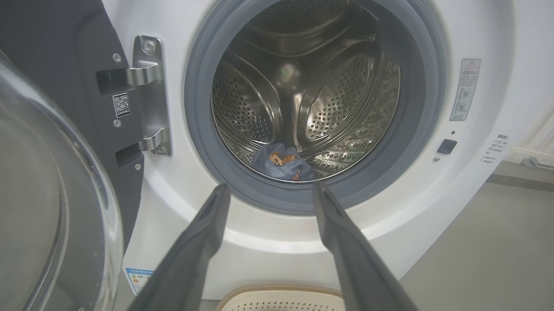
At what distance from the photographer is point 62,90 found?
0.140m

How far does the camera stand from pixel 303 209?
35.3 cm

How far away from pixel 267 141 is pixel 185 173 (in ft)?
1.355

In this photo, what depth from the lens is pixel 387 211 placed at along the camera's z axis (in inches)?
14.64

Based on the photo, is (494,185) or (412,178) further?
(494,185)

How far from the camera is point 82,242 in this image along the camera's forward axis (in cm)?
13.1

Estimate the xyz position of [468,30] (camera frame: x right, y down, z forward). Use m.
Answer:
(0.215, -0.154, 0.224)

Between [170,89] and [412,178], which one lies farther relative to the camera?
[412,178]

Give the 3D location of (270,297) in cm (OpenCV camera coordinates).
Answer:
(-1.2, 26.2, 41.7)

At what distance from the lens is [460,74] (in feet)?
0.825

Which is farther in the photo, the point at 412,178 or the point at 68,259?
the point at 412,178

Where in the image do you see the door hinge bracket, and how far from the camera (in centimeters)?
(149,95), 23.4 centimeters

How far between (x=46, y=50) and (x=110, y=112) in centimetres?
6.3

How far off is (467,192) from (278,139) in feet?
1.560

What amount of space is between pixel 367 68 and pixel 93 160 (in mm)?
643

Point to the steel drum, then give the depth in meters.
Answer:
(303,99), 0.606 meters

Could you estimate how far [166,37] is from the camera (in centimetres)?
21.3

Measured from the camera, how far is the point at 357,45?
0.532 metres

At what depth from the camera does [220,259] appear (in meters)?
0.385
